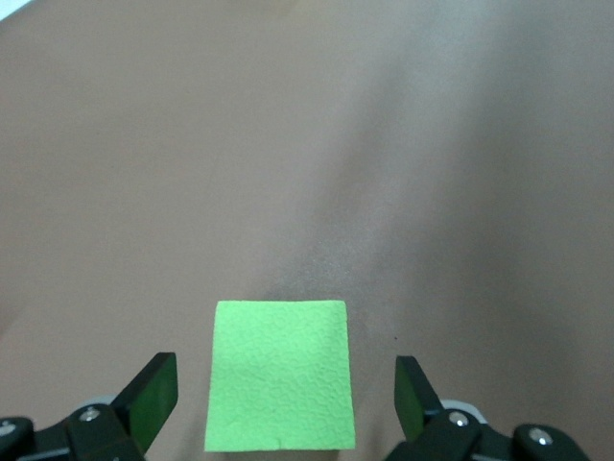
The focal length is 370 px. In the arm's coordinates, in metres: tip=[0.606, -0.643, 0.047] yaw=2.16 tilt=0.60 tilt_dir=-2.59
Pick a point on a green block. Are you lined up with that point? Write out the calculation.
Green block: at (281, 375)
Where the gripper would land if lowered vertically: (286, 375)
Gap right in the picture: about -0.002 m
Gap up in the picture: about -0.001 m
Picture right, in the arm's axes = (cos(yaw), sin(yaw)) = (cos(2.16), sin(2.16)) = (-0.556, 0.831)
Picture up, in the arm's axes = (-sin(yaw), cos(yaw)) = (-0.831, -0.556)
Move = gap right * picture right + gap up * picture up = -0.002 * (-0.556, 0.831) + (-0.001) * (-0.831, -0.556) = (0.002, -0.001) m
New position = tip + move = (0.606, -0.643) + (0.002, -0.001) = (0.608, -0.644) m
Distance to move = sqrt(0.002^2 + (-0.001)^2) = 0.002 m
Lined up (within 0.02 m)? 0.002 < 0.02, so yes
